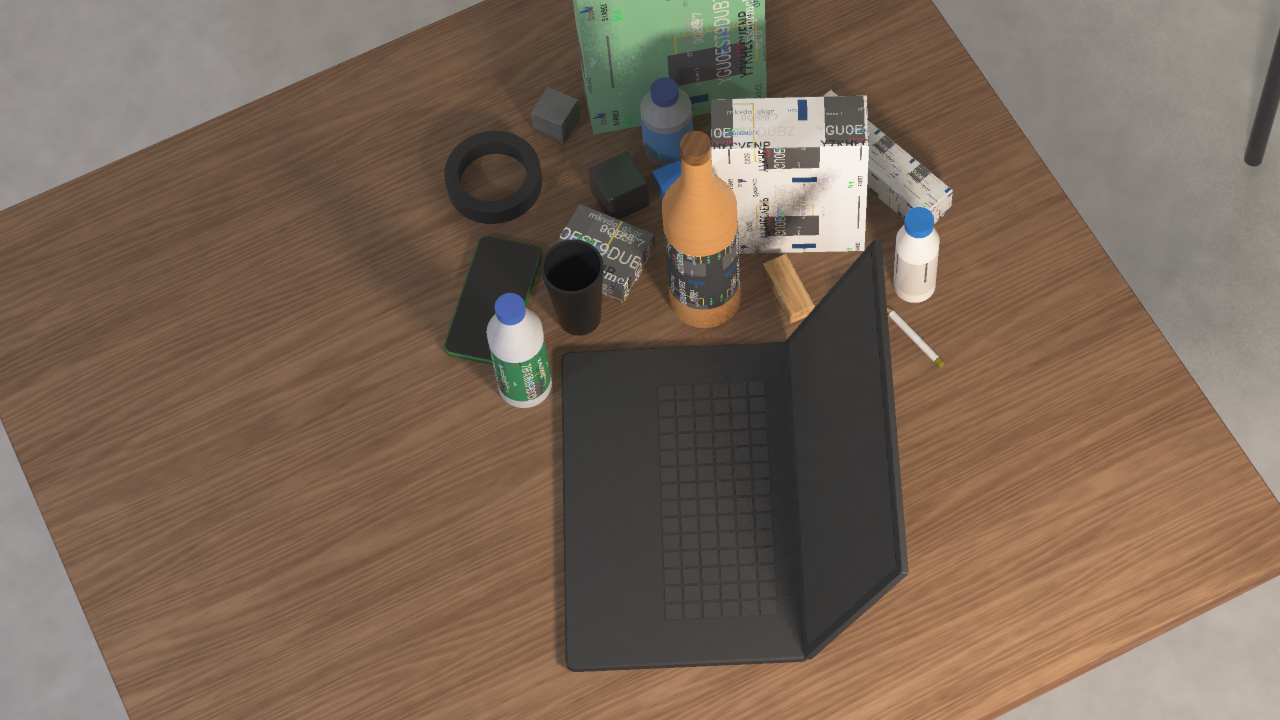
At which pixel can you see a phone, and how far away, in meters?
(482, 289), 2.828 meters

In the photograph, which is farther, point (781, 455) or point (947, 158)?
point (947, 158)

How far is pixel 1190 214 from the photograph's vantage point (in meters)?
3.92

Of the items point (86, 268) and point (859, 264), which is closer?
point (859, 264)

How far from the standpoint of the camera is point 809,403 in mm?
2688

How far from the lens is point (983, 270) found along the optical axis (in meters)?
2.82

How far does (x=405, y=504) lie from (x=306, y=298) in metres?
0.28

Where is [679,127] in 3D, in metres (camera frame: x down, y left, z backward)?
(-0.250, -0.043, -2.836)

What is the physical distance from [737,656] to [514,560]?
9.96 inches

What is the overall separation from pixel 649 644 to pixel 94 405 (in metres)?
0.66

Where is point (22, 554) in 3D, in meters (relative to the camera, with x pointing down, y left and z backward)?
(0.277, 0.881, -3.759)

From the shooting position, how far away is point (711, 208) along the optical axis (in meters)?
2.62

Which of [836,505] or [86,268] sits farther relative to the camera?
[86,268]

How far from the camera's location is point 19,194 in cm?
404.9

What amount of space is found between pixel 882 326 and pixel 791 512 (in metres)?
0.24

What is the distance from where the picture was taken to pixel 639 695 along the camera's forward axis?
2.61 meters

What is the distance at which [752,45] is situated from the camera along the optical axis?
2.83 m

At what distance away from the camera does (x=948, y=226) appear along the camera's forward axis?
2844 millimetres

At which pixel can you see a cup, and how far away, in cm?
(574,284), 279.8 cm
